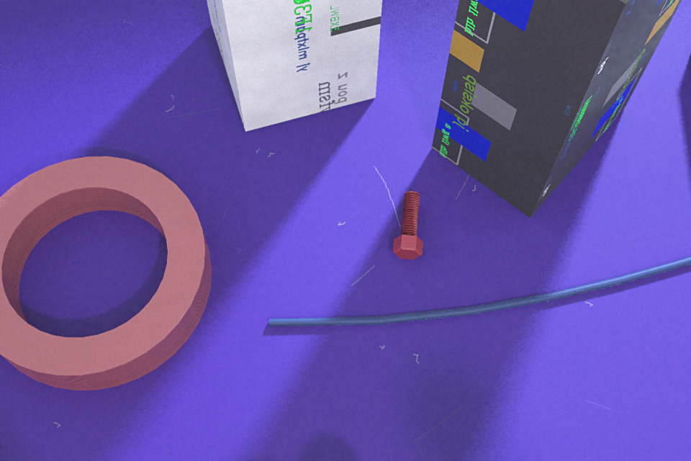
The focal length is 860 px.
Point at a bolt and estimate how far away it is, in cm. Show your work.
Location: (408, 235)
Edges: (406, 259), (412, 190)
Apparent span = √((412 − 406)² + (259 − 190)²) = 69 px
Real span ≈ 3.5 cm
Depth = focal length × real span / apparent span = 860 × 3.5 / 69 = 43.6 cm
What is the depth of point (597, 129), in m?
0.43
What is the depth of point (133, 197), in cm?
41.4
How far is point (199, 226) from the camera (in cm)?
40.7
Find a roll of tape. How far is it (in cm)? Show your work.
Location: (144, 331)
Edges: (105, 156), (105, 387)
Apparent span = 387 − 156 = 231 px
Real span ≈ 11.2 cm
Depth = focal length × real span / apparent span = 860 × 11.2 / 231 = 41.7 cm
